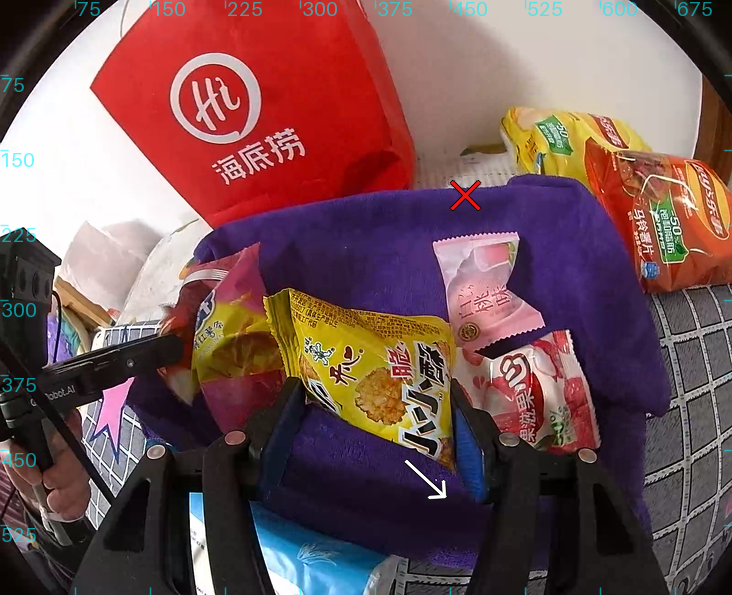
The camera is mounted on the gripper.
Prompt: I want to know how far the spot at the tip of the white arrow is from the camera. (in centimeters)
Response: 11.3

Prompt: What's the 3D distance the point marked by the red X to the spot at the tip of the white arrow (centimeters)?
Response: 18.3

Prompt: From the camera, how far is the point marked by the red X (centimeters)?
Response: 17.4

